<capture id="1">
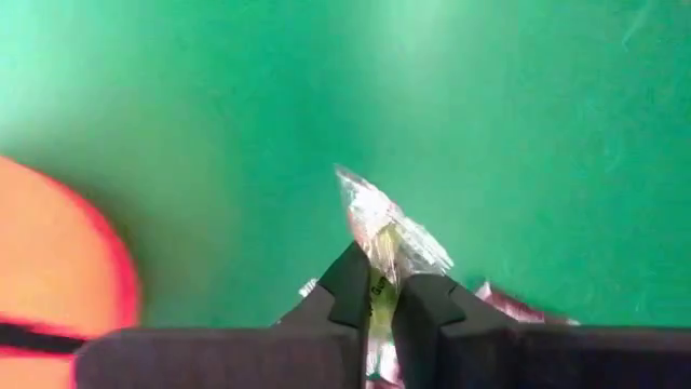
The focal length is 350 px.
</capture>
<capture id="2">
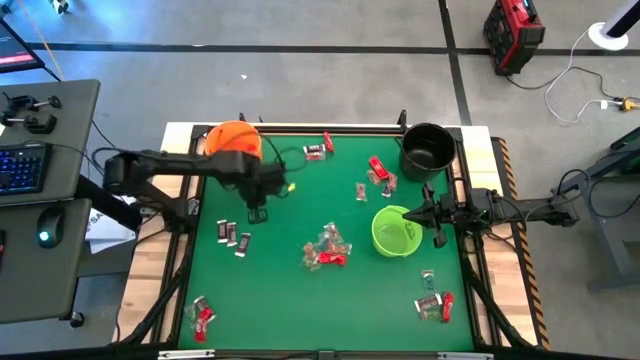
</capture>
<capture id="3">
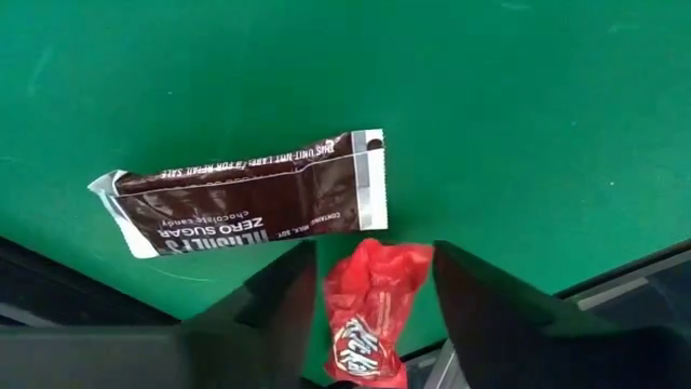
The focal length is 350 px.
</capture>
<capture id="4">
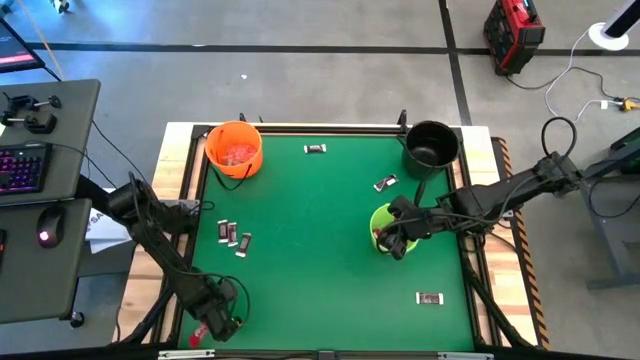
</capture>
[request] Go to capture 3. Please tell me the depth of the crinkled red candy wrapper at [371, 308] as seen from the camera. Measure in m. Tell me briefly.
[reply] Roughly 0.105 metres.
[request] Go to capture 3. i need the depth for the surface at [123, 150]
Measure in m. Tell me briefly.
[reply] About 0.098 metres from the camera.
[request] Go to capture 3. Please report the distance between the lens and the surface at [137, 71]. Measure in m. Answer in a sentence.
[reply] The depth is 0.086 metres.
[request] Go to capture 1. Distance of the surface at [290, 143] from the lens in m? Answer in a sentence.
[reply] I'd estimate 0.183 metres.
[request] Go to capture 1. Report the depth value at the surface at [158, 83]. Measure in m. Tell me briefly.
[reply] About 0.177 metres from the camera.
